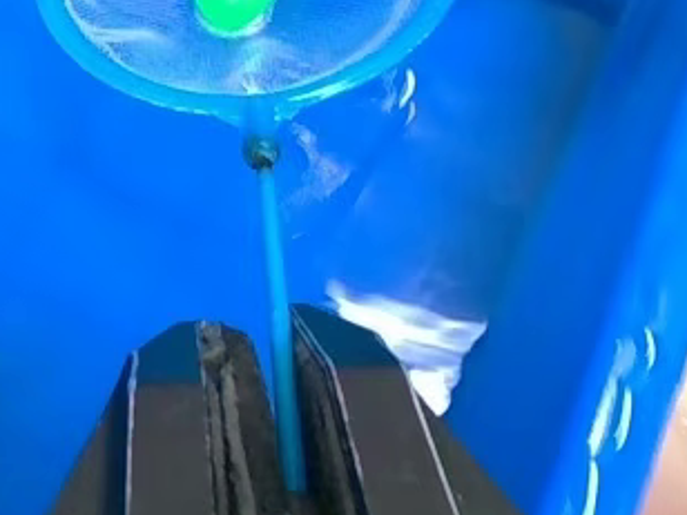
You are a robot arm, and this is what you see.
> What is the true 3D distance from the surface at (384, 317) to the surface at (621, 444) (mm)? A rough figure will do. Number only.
82
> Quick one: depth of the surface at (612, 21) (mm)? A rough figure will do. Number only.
204
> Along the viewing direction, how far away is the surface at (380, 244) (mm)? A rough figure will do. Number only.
187
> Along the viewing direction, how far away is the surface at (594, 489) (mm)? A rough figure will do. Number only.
102
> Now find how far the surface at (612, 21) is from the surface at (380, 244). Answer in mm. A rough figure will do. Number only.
73
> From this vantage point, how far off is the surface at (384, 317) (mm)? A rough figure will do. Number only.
183
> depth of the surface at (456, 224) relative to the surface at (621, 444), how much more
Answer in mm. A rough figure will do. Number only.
86
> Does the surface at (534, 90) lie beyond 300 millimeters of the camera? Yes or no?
no
